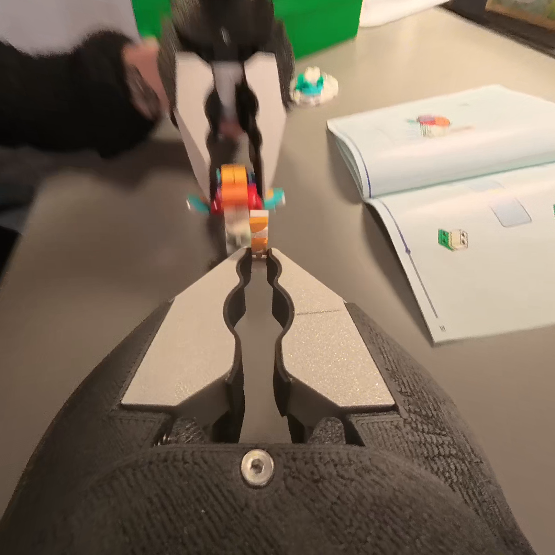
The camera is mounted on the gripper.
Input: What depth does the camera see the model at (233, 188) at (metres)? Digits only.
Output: 0.172
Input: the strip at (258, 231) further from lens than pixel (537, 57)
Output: no
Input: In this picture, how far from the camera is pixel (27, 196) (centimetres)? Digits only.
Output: 47.4
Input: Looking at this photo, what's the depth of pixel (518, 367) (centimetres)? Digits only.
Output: 15.1
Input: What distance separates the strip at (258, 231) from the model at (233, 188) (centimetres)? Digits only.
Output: 6.4
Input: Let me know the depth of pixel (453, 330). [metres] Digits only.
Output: 0.163
